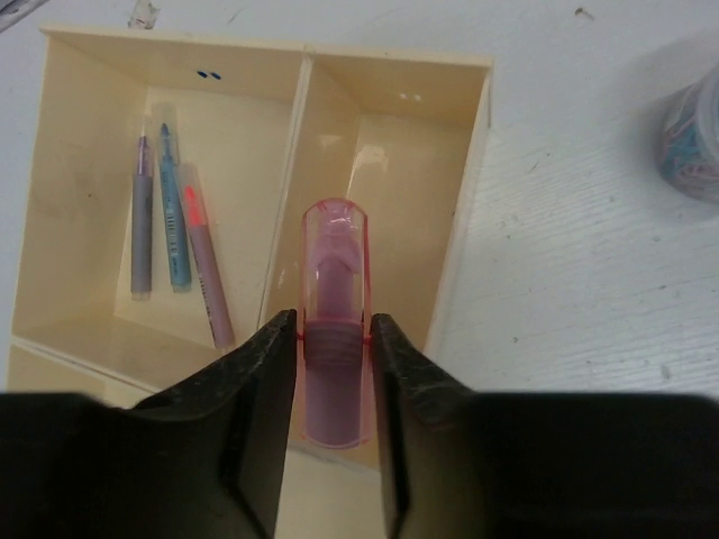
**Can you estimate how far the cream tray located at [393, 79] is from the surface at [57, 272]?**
0.216 meters.

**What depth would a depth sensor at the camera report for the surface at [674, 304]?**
0.206 meters.

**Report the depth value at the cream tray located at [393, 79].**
0.186 meters.

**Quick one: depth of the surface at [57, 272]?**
0.254 meters.

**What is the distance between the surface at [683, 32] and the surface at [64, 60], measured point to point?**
0.305 meters.

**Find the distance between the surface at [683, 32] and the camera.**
0.200 meters.

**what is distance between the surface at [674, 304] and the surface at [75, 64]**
0.330 meters.

